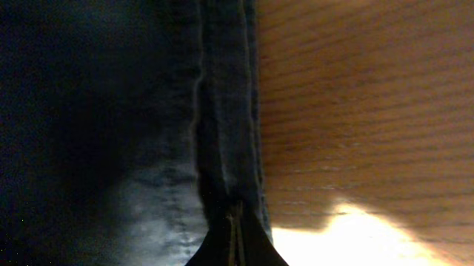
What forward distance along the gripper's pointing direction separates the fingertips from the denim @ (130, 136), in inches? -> 1.0 in more.
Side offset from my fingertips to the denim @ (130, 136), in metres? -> Roughly 0.046 m to the left for the denim @ (130, 136).
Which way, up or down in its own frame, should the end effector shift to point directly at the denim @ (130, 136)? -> To aim directly at the denim @ (130, 136), the end effector must shift, in its own frame, up.
